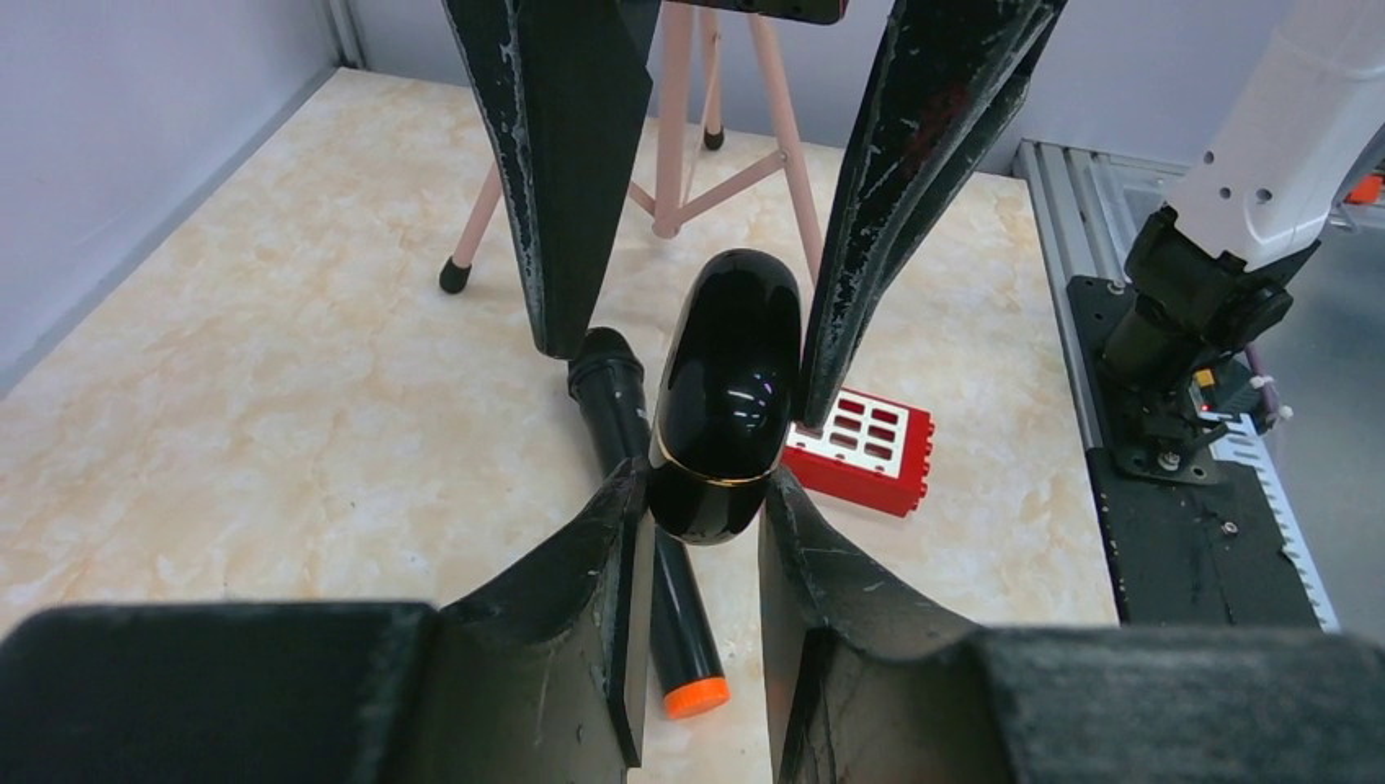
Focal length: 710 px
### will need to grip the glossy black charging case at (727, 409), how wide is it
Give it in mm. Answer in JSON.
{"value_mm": 23}

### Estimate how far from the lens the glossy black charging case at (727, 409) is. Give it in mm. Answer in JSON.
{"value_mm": 113}

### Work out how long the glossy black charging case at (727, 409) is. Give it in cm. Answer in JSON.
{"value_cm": 5.6}

